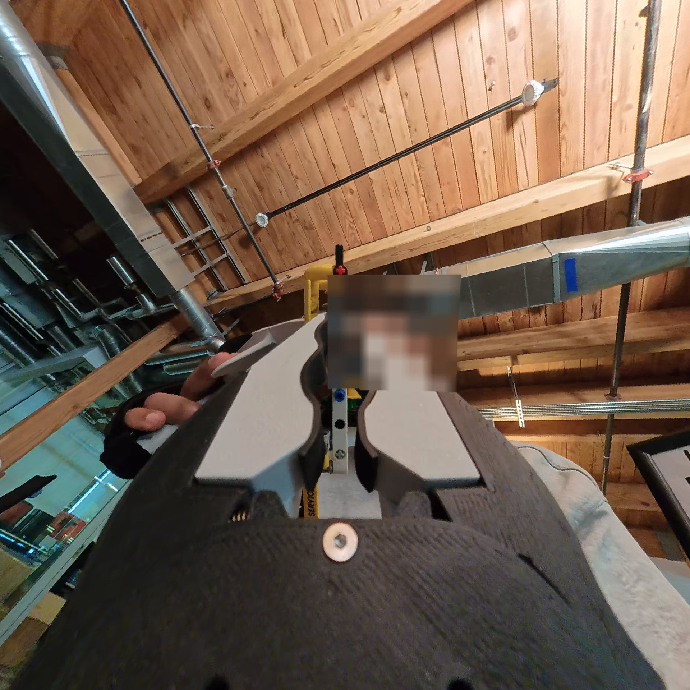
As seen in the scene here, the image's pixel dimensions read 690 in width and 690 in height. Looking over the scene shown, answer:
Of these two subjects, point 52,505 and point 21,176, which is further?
point 52,505

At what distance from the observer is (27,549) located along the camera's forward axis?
3428mm

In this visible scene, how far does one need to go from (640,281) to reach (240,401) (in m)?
3.258

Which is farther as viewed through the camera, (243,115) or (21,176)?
(21,176)

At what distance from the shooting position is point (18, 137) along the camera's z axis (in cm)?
283.3

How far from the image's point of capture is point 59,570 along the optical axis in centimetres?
270.1

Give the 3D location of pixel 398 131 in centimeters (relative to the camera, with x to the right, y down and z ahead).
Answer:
(39.4, -158.5, 215.1)

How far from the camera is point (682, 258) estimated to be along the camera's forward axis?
4.750 feet

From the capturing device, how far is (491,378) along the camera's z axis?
321.8 centimetres

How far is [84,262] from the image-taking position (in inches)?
138.19

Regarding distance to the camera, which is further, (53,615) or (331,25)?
(53,615)

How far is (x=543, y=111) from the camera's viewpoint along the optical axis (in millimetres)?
1861

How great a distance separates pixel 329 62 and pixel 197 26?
1.248 metres

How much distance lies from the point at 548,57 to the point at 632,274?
4.534ft

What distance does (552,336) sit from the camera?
252.9 cm

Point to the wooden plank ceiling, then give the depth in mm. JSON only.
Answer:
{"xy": [373, 112], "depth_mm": 2130}

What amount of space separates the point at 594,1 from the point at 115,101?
362.1 cm

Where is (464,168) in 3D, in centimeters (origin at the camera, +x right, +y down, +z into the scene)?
(89.1, -132.3, 216.4)
